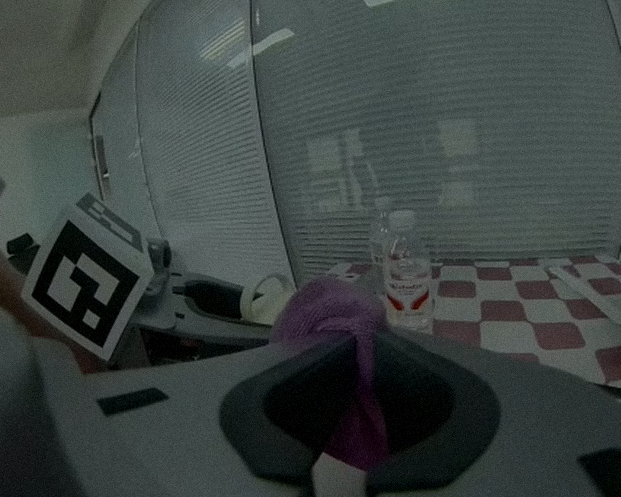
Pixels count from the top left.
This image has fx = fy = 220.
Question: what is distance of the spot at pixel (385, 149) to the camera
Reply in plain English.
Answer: It's 0.521 m away.

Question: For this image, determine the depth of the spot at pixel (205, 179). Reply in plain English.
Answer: Roughly 0.946 m.

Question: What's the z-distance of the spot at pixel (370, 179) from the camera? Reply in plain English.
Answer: 0.578 m, roughly.

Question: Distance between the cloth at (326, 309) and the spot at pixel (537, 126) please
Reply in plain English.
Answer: About 0.618 m, straight-line.

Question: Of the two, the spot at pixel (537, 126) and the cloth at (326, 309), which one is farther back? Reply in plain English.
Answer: The spot at pixel (537, 126), by depth.

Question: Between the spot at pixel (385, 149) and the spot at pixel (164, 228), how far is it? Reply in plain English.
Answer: roughly 1.402 m

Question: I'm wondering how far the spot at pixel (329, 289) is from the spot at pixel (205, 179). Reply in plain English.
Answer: The distance is about 1.006 m.

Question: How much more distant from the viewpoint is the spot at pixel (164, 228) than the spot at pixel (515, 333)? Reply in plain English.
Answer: 1.091 m, approximately.

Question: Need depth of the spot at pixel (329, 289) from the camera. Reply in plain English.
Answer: Its depth is about 0.121 m.

